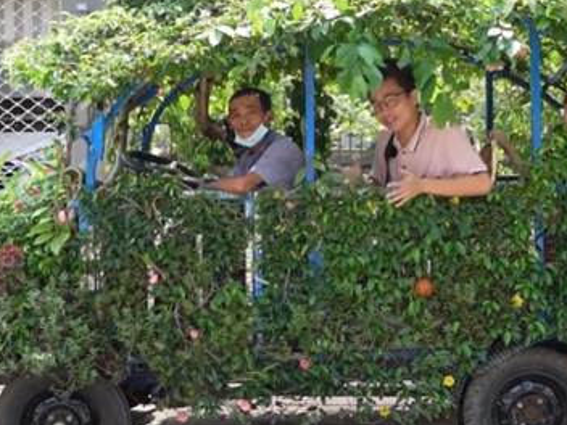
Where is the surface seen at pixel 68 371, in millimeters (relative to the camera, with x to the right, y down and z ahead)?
(-902, 666, 4395)

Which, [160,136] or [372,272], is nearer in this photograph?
[372,272]

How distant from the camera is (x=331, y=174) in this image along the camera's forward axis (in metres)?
4.49

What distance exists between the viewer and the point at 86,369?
14.4 ft

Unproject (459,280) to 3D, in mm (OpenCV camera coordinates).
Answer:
(757, 294, 4464)

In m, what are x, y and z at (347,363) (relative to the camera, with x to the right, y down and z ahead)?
(0.27, 0.65, 4.50)

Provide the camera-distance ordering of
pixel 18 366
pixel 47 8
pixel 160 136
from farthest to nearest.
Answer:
1. pixel 47 8
2. pixel 160 136
3. pixel 18 366

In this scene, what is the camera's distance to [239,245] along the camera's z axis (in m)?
4.47

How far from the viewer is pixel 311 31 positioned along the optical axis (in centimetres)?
415

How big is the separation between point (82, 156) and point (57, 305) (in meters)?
0.65

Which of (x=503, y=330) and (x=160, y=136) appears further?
(x=160, y=136)

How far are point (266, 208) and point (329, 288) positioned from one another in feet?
1.43

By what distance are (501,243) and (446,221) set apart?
0.86 ft

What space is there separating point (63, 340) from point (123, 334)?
25 cm

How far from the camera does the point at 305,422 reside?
457 centimetres

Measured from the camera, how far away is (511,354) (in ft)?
15.0

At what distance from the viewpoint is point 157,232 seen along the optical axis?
443 cm

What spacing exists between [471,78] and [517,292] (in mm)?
964

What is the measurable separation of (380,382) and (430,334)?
0.30m

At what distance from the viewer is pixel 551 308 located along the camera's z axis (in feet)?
14.8

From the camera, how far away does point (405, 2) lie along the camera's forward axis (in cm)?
413

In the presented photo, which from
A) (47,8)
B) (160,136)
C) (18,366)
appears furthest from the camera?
(47,8)

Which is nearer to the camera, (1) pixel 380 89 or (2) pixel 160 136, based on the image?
(1) pixel 380 89
